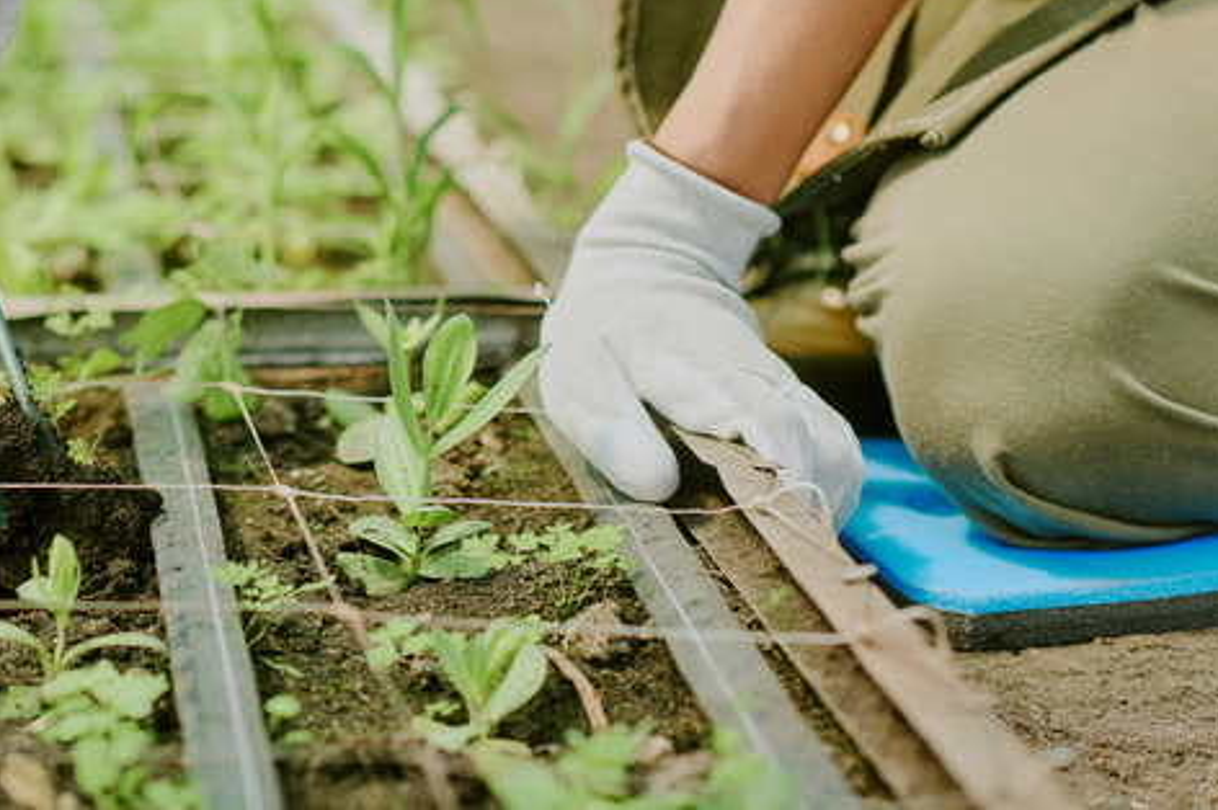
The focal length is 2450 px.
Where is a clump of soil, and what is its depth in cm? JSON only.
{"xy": [9, 517], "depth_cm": 88.1}
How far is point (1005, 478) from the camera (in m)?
0.97
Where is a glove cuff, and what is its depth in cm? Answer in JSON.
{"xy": [682, 212], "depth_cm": 99.4}
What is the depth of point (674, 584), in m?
0.88
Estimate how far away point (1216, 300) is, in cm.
95.2
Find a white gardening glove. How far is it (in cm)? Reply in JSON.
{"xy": [679, 341], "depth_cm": 96.0}
